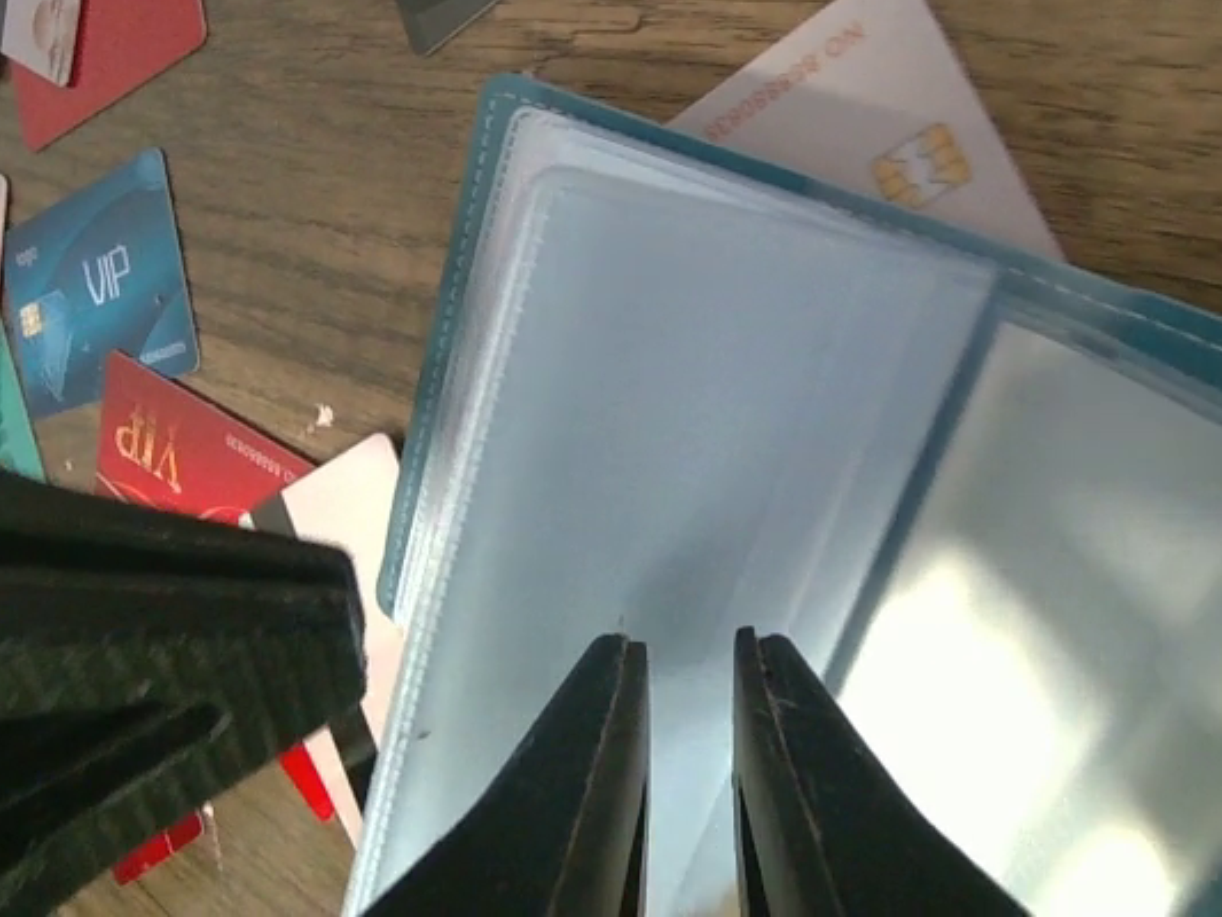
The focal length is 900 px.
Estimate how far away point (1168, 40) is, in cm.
10.4
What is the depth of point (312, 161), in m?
0.183
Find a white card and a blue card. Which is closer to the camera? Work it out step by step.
White card: pixel (865, 102), depth ≈ 12.2 cm
Blue card: pixel (95, 269), depth ≈ 22.7 cm
Compare the depths: 12.2 < 22.7
Closer to the camera: white card
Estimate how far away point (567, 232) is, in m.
0.124
